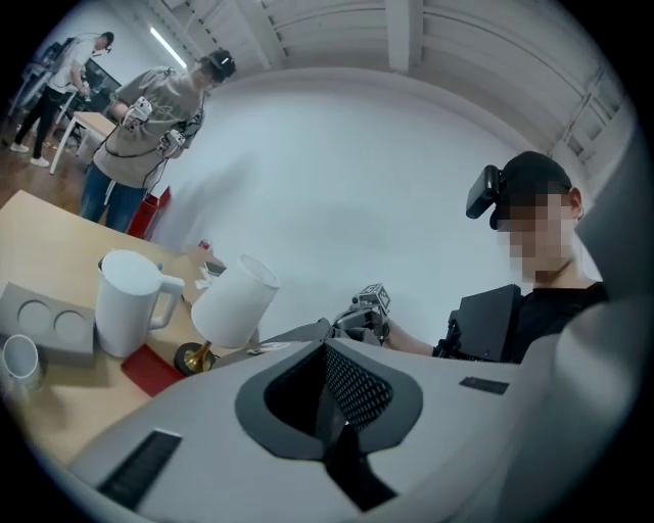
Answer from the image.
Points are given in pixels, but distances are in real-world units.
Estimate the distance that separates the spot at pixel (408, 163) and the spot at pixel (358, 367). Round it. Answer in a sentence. The spot at pixel (408, 163) and the spot at pixel (358, 367) are 35 in apart.
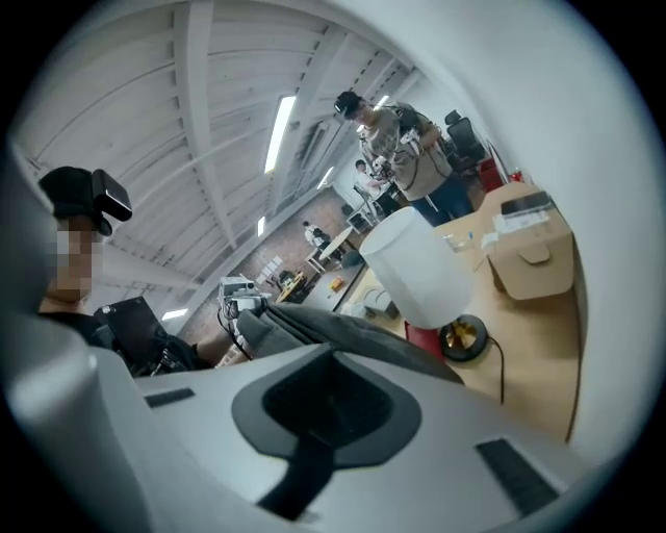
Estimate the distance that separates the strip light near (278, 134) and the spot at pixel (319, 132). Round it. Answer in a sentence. The strip light near (278, 134) and the spot at pixel (319, 132) are 87 in apart.
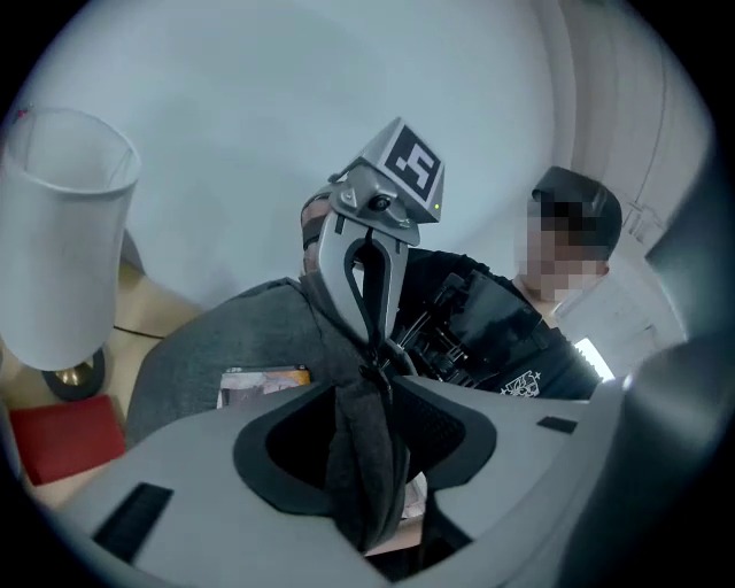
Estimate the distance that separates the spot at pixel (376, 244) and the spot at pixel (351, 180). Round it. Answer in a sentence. The spot at pixel (376, 244) and the spot at pixel (351, 180) are 2 in apart.
